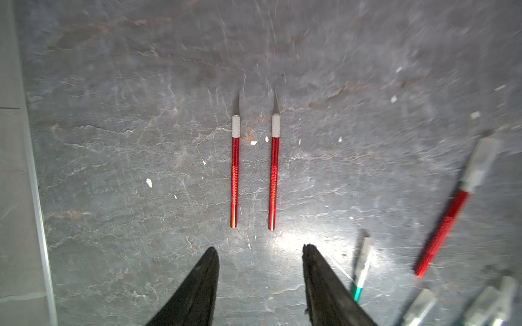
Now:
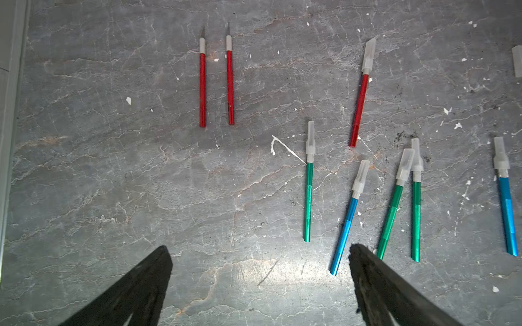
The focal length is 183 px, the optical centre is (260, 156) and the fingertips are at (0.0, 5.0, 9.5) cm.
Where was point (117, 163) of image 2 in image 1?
[143, 246]
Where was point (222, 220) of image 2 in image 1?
[251, 316]
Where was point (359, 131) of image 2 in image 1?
[431, 255]
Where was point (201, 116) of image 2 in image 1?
[231, 213]
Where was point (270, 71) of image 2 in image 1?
[325, 166]
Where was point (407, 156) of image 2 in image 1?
[490, 299]
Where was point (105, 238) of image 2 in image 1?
[139, 310]
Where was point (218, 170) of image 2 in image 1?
[249, 271]
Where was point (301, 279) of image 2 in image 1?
out of view
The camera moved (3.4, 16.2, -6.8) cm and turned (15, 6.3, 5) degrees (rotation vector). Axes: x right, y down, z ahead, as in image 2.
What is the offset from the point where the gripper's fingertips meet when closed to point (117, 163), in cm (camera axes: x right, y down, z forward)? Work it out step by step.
Match in image 1: (143, 246)
Lens distortion: small
Corrected for the turn = (143, 246) rotated by (-15, -6.3, -5) degrees = (96, 345)
Shift in y = 345 - 163 = 182 px
Pixels from centre = 345 - 156 = 189 px
Depth = (focal length * move down - pixels from centre * move ahead) / shift = (183 * 16.2 - 189 * (-6.8)) / 182 = (2964.6 - (-1285.2)) / 182 = 4249.8 / 182 = 23.4 cm
Right of the camera = (x - centre x) * depth / focal length = (117 - 260) * 23.4 / 183 = -18.3 cm
Down from the camera = (y - centre y) * depth / focal length = (163 - 156) * 23.4 / 183 = 0.9 cm
Offset = (right, down, depth) - fingertips = (-18.3, 0.9, 23.4) - (0.0, 5.0, 9.5) = (-18.3, -4.1, 13.9) cm
Between the fingers? no
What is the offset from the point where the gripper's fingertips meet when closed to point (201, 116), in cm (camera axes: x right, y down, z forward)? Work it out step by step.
Match in image 1: (231, 213)
Lens distortion: small
Corrected for the turn = (231, 213) rotated by (-15, -6.3, -5) degrees = (213, 278)
Shift in y = 278 - 116 = 162 px
Pixels from centre = 278 - 156 = 122 px
Depth = (focal length * move down - pixels from centre * move ahead) / shift = (183 * 16.2 - 122 * (-6.8)) / 162 = (2964.6 - (-829.6)) / 162 = 3794.2 / 162 = 23.4 cm
Right of the camera ~ -7.6 cm
Down from the camera ~ -4.7 cm
Offset = (right, down, depth) - fingertips = (-7.6, -4.7, 23.4) - (0.0, 5.0, 9.5) = (-7.6, -9.7, 13.9) cm
Between the fingers? no
